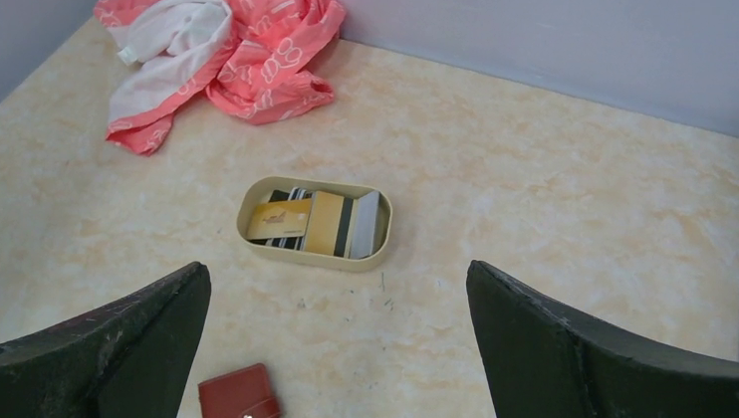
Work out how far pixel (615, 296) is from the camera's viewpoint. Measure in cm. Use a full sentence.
Pixel (615, 296) sits 49.9 centimetres from the camera.
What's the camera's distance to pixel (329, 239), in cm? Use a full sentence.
The distance between the lens and pixel (329, 239) is 51.9 centimetres.
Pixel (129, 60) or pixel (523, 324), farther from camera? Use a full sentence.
Of the pair pixel (129, 60) and pixel (523, 324), the one farther out is pixel (129, 60).
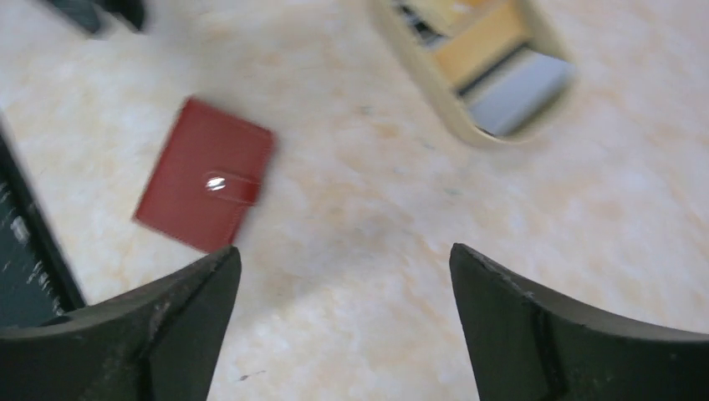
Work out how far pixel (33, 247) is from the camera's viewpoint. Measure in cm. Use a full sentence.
Pixel (33, 247) sits 27.8 centimetres from the camera.
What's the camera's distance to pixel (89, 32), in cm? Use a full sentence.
The distance between the lens and pixel (89, 32) is 16.1 centimetres.
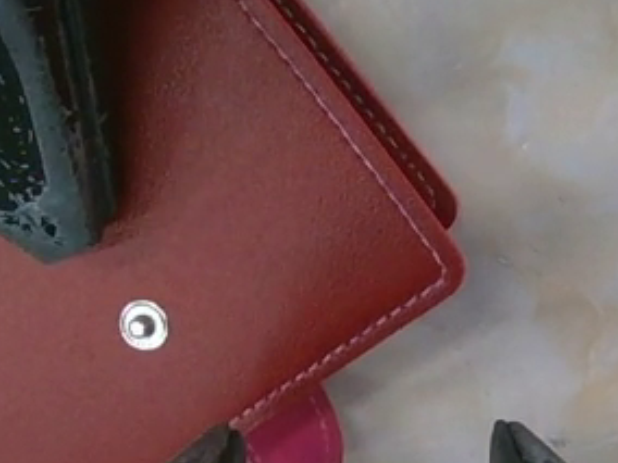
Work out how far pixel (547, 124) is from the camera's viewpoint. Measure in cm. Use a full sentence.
Pixel (547, 124) sits 15.8 centimetres from the camera.
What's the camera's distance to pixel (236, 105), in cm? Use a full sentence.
The distance between the lens and pixel (236, 105) is 14.8 centimetres.
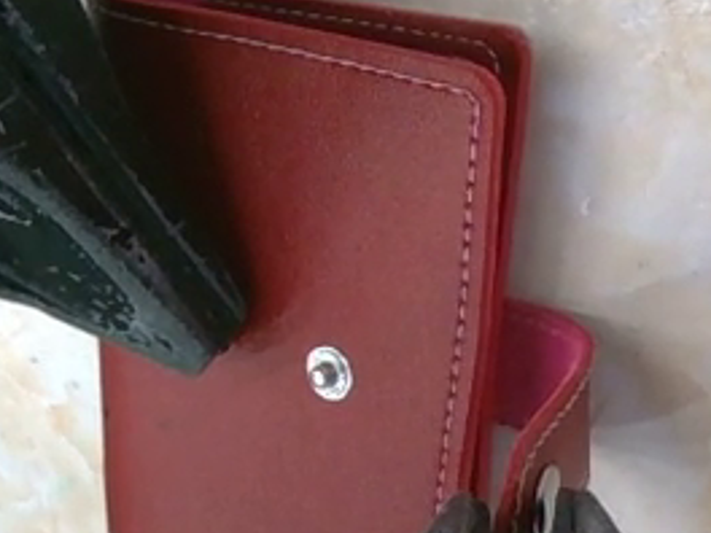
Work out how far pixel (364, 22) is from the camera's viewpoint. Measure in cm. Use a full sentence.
Pixel (364, 22) sits 17.8 centimetres from the camera.
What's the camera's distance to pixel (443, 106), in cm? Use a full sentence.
The distance between the lens and pixel (443, 106) is 15.5 centimetres.
